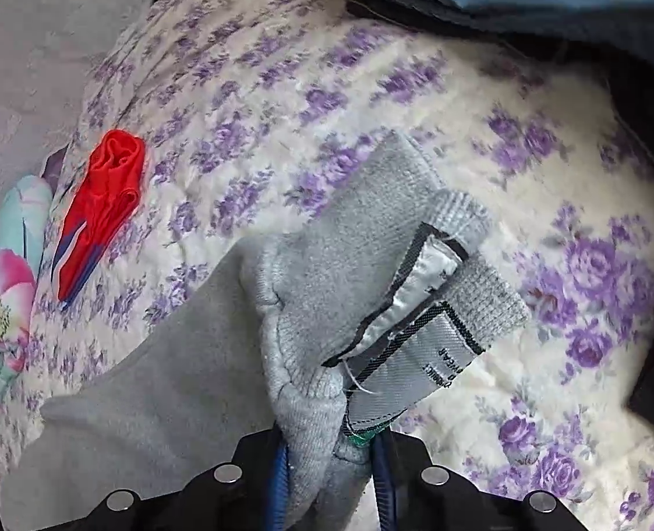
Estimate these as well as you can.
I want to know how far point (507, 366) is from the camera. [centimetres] 13.1
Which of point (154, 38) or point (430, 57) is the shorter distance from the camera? point (430, 57)
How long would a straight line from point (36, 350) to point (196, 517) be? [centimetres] 58.7
